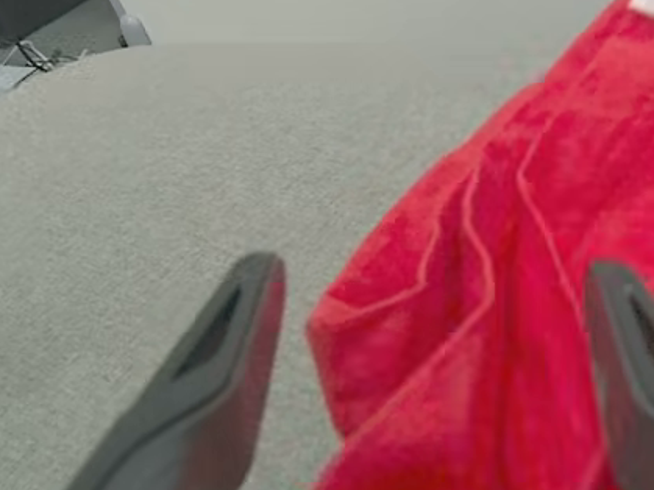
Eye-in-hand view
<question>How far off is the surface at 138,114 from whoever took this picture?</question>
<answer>Approx. 444 millimeters</answer>
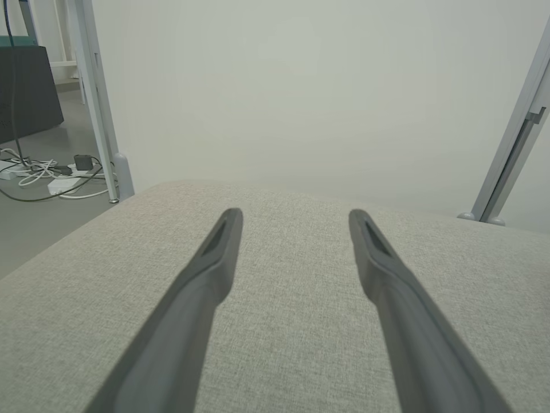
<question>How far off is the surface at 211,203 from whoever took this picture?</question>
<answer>Approx. 404 millimeters</answer>
